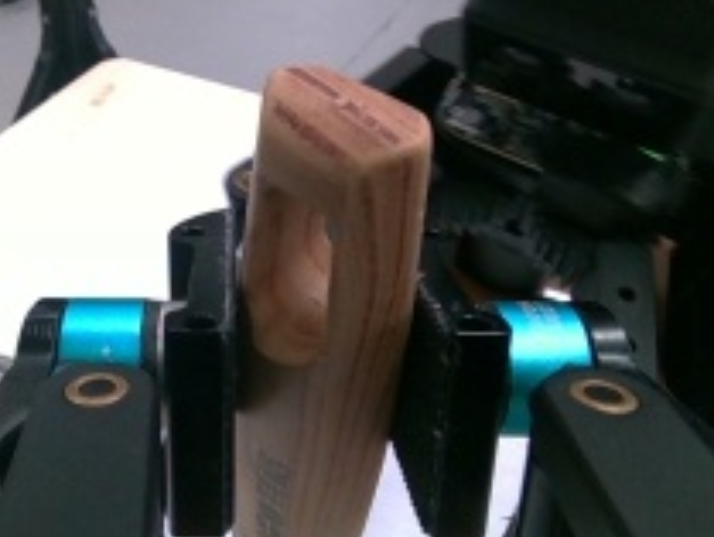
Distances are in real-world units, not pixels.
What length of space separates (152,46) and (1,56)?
41.3 cm

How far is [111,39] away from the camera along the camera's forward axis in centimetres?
197.2

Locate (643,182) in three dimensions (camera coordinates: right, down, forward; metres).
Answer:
(0.065, -0.020, 0.184)

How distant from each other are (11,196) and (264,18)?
1.754m

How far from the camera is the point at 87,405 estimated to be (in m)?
0.067

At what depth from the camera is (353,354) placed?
9.0cm

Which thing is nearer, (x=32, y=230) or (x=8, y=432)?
(x=8, y=432)

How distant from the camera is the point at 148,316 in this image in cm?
8.6

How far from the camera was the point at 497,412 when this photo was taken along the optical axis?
0.086 m

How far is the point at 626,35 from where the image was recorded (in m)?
0.169

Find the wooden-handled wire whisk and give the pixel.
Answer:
[326, 343]

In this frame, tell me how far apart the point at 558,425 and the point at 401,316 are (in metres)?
0.022

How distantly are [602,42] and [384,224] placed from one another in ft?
0.362

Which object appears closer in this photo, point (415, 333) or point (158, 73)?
point (415, 333)

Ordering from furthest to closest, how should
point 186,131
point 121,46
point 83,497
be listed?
point 121,46, point 186,131, point 83,497

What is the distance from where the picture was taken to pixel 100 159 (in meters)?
0.580

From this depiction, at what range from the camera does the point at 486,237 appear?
194mm

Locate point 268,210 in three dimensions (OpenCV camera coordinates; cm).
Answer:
(-1.1, -0.7, 8.9)
